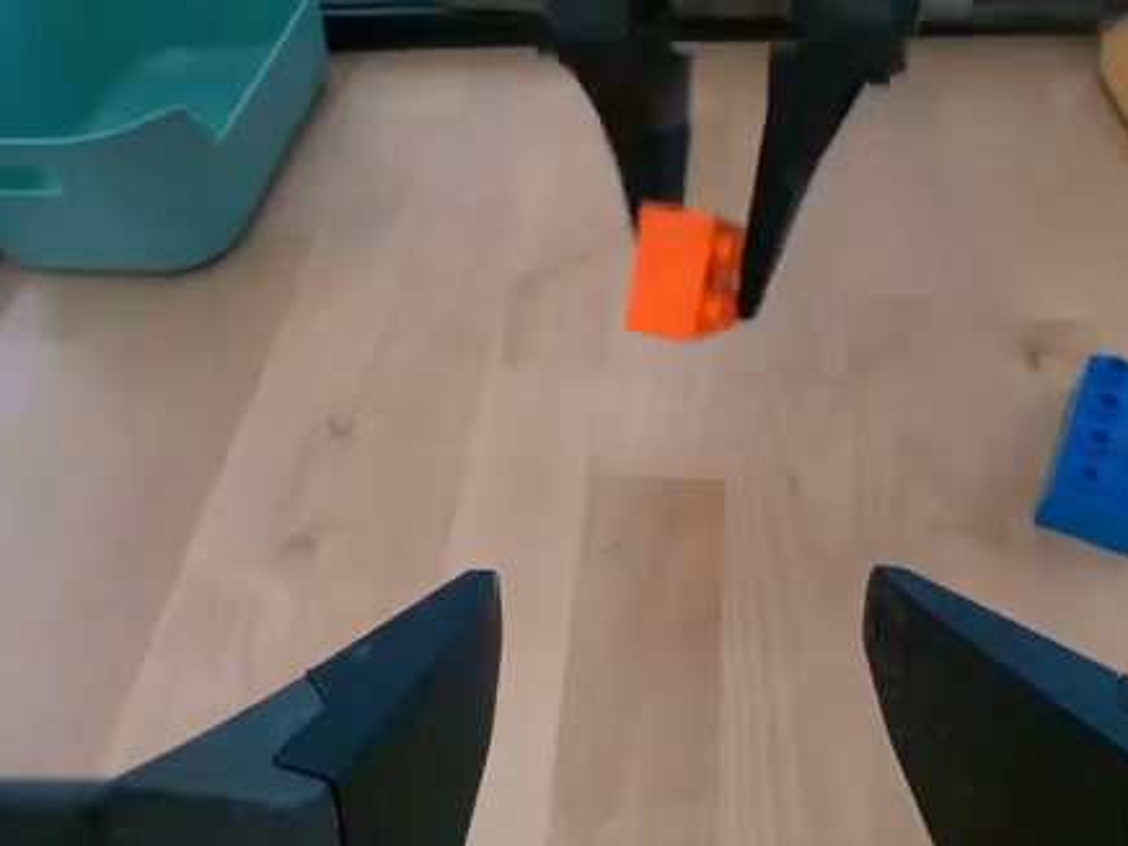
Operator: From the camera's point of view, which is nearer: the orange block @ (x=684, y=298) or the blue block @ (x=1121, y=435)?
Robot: The orange block
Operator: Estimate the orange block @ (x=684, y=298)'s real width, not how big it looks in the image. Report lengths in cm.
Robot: 2.5 cm
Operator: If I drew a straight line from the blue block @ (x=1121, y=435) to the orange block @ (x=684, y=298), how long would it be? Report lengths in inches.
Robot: 6.4 in
